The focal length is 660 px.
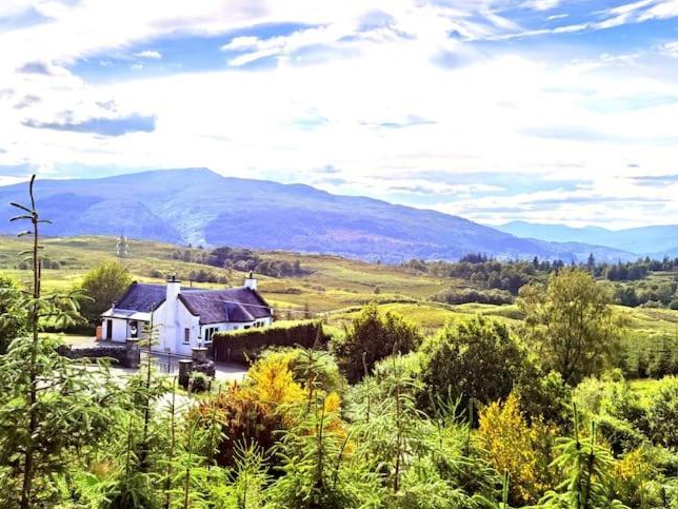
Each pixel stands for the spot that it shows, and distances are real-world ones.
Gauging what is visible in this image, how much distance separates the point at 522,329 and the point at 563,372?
11.2 ft

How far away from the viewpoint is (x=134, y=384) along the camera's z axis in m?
7.20

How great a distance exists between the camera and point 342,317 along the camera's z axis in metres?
66.9

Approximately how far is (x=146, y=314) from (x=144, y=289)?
3.66m

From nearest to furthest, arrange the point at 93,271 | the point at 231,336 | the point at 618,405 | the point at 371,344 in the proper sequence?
the point at 618,405, the point at 371,344, the point at 231,336, the point at 93,271

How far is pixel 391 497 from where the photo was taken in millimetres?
5421

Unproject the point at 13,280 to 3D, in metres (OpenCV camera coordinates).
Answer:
(-5.18, 0.42, 10.30)

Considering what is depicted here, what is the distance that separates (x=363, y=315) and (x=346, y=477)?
2853 cm

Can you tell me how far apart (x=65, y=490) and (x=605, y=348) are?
1412 inches

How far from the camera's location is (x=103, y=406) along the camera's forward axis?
18.2ft

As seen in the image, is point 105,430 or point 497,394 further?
point 497,394

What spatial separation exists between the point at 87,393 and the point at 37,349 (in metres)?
0.55

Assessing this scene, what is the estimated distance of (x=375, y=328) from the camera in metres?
33.9

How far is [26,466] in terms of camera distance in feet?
17.3

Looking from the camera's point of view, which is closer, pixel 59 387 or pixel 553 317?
pixel 59 387

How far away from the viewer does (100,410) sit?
528cm

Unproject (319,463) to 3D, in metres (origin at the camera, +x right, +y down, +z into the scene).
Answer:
(-0.16, 1.73, 5.52)

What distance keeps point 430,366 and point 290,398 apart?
33.3 feet

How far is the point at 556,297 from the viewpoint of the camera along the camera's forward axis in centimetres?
3784

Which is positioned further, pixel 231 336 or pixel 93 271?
pixel 93 271

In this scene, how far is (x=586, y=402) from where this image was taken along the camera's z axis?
24742mm

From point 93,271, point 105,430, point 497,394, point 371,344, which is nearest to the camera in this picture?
point 105,430

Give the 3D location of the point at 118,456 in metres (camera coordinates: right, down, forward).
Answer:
(-2.36, 2.16, 7.01)
